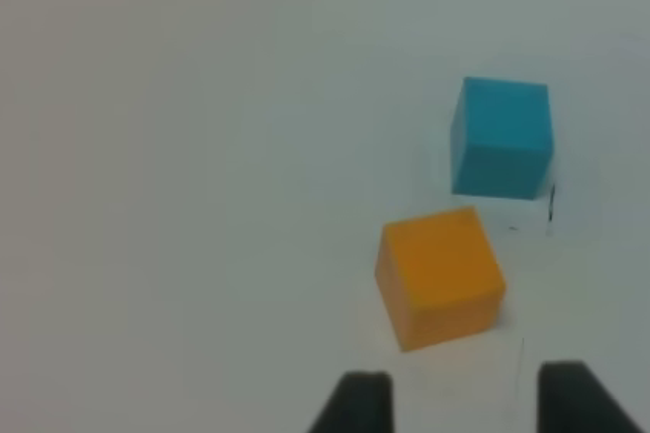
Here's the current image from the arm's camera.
From the sky-blue cube located at <503, 135>, is the gripper toward the right or left edge of the image? -> left
Which way does the orange cube located at <441, 275> need to move, left or right, to be horizontally centred in the photo? -> left
To bring the sky-blue cube located at <503, 135> over to the orange cube located at <441, 275>, does the robot need to move it down or up in the image? -> down
